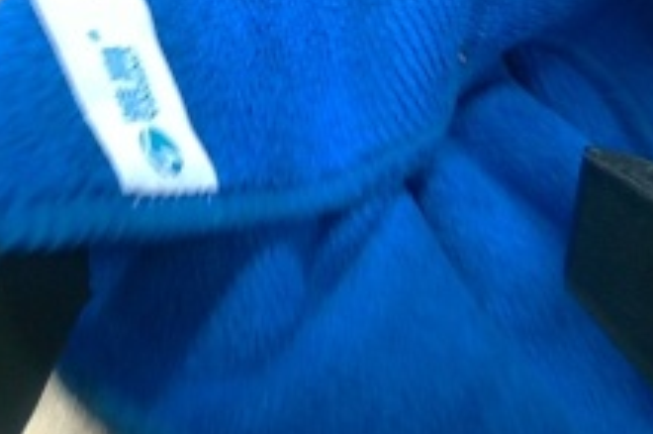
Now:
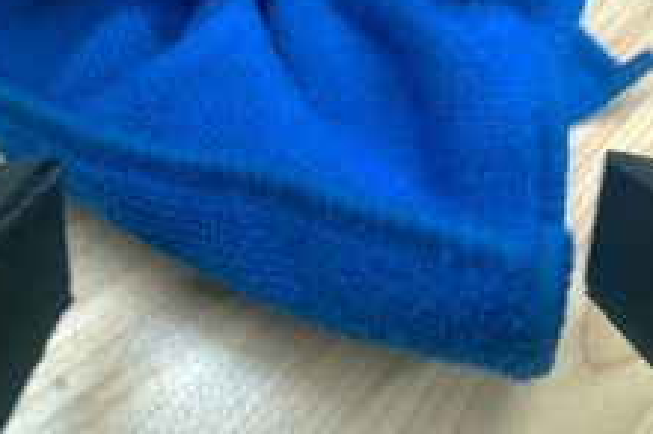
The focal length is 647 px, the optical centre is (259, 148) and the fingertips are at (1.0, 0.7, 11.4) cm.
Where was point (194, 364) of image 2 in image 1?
out of view
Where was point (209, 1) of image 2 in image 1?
[361, 211]
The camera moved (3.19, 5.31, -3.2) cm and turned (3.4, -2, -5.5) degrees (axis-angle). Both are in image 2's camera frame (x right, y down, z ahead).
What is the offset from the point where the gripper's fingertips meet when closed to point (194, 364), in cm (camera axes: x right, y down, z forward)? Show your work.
Match in image 1: out of view, so can't triangulate
Depth by eye ≈ 12.2 cm
Right of the camera = (x − centre x) × depth / focal length = (194 − 259) × 12.2 / 647 = -1.2 cm
Down from the camera = (y − centre y) × depth / focal length = (364 − 148) × 12.2 / 647 = 4.1 cm
Offset = (right, down, depth) − fingertips = (-1.2, 4.1, 12.2) − (1.0, 0.7, 11.4) = (-2.2, 3.4, 0.8) cm
Between the fingers? no
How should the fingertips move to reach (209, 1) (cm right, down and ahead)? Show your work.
Match in image 1: (361, 211)
Lens distortion: small
With the camera's turn undone = (361, 211) rotated by (-3.4, 2, 5.5) degrees = (377, 261)
Parallax in y = 261 − 1 = 260 px
Pixels from centre = 261 − 148 = 113 px
Depth = (focal length × move down − pixels from centre × move ahead) / parallax = (647 × 5.31 − 113 × (-3.2)) / 260 = (3435.57 − (-361.6)) / 260 = 3797.17 / 260 = 14.6 cm
Right of the camera = (x − centre x) × depth / focal length = (209 − 259) × 14.6 / 647 = -1.1 cm
Down from the camera = (y − centre y) × depth / focal length = (1 − 148) × 14.6 / 647 = -3.3 cm
Offset = (right, down, depth) − fingertips = (-1.1, -3.3, 14.6) − (1.0, 0.7, 11.4) = (-2.1, -4.0, 3.2) cm
Between the fingers? no
